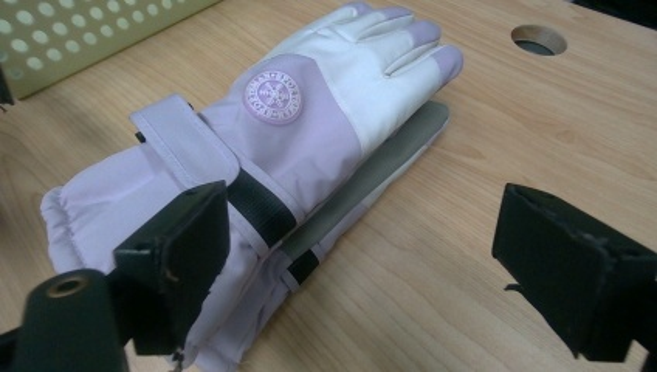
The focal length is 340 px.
Q: is the round snowflake emblem located at (271,93) thinner than 48mm across
A. Yes
B. No
A: A.
Q: What distance is the round snowflake emblem located at (271,93) from the camera at?
A. 313mm
B. 162mm
C. 84mm
A: B.
Q: Give me the depth of the glove located at (315,104).
A. 170mm
B. 531mm
C. 300mm
D. 939mm
A: A.
